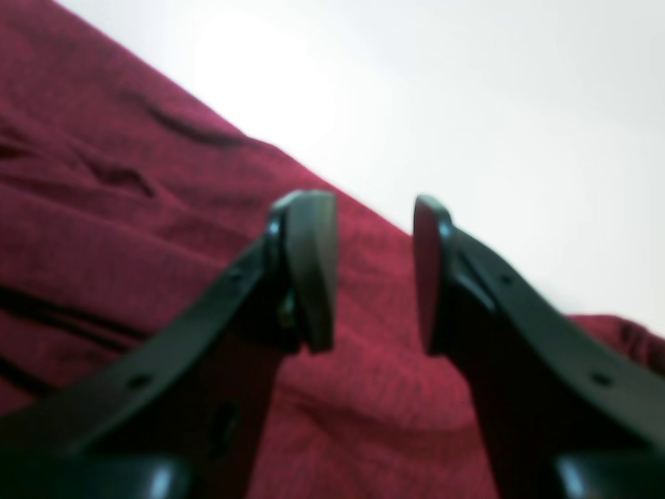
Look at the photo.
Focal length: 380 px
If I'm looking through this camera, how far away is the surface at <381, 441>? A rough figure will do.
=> I'd estimate 7 in.
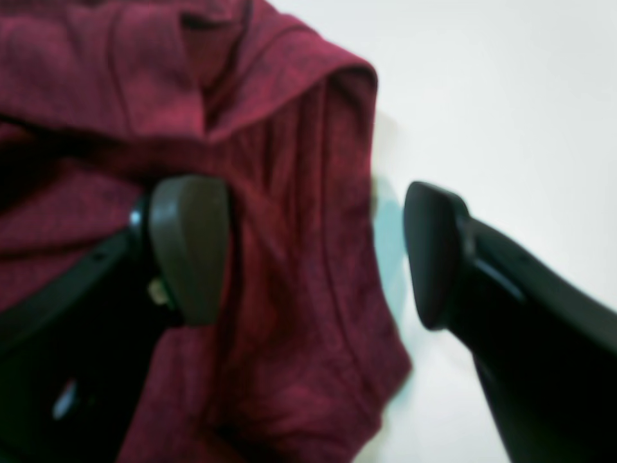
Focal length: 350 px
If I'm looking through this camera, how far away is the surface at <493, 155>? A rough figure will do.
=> I'd estimate 5 in.
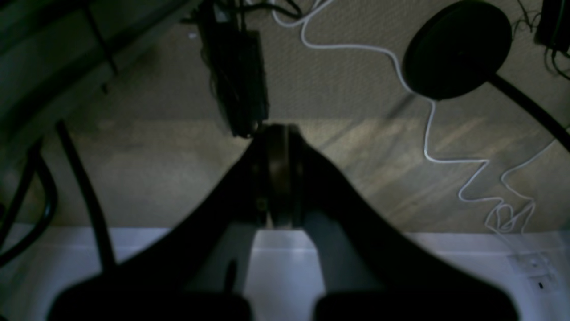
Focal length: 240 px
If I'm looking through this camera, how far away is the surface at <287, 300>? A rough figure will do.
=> I'd estimate 36 in.
